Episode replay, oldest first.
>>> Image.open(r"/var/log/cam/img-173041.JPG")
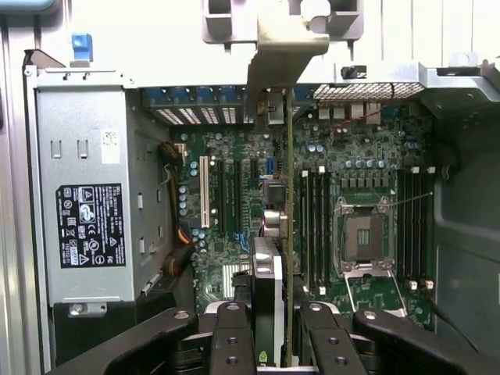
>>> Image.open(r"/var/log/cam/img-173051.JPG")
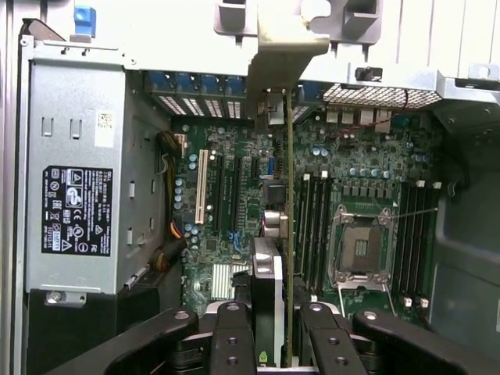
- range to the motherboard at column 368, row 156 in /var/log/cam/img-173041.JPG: 384mm
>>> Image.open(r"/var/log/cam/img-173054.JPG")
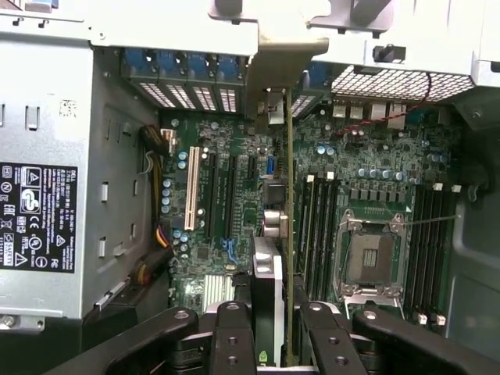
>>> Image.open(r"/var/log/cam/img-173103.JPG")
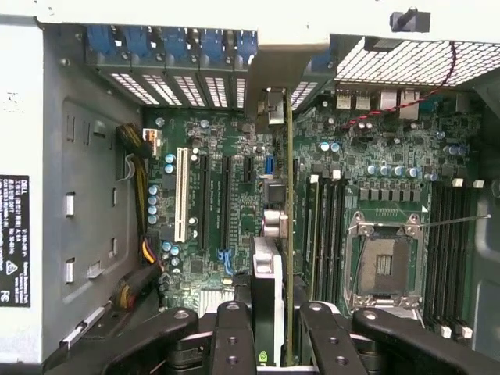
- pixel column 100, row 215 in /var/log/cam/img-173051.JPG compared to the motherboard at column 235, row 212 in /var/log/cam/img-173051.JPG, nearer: pixel column 100, row 215 in /var/log/cam/img-173051.JPG
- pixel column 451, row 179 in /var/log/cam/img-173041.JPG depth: 361mm
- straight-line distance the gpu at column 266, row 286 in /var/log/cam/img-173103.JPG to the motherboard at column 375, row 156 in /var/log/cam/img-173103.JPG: 223mm
